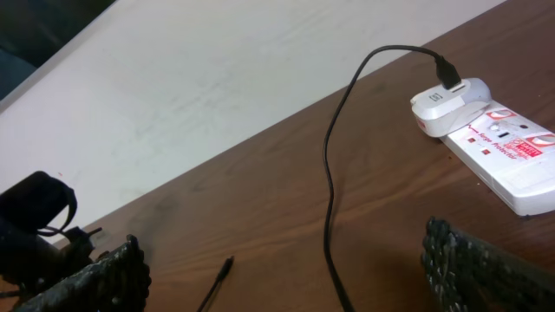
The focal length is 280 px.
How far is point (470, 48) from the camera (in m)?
0.433
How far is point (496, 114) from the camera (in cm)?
27.5
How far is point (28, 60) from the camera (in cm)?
60.1
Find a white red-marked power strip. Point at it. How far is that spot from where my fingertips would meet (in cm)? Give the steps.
Where the fingertips would meet: pixel (274, 258), depth ≈ 9.5 cm
White red-marked power strip: pixel (501, 144), depth ≈ 24.5 cm
Forward = object depth - fingertip depth = 24.5 - 9.5 = 15.0 cm
Right of the fingertips ≈ 20.0 cm
Down from the fingertips ≈ -4.4 cm
Straight-line distance = √(forward² + right² + down²) = √(15.0² + 20.0² + (-4.4)²) = 25.4 cm
